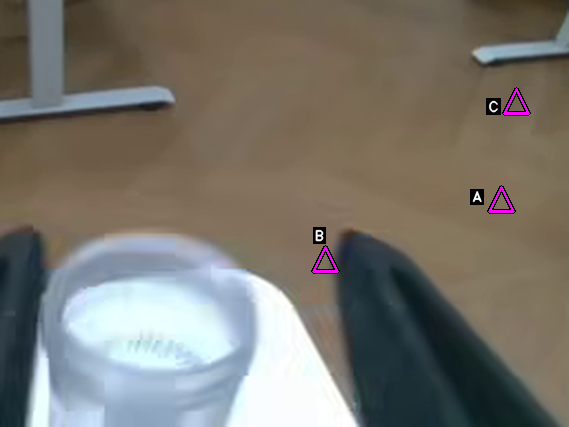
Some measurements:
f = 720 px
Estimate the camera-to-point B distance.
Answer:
1.42 meters
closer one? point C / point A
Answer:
point A
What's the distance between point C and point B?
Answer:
0.86 meters
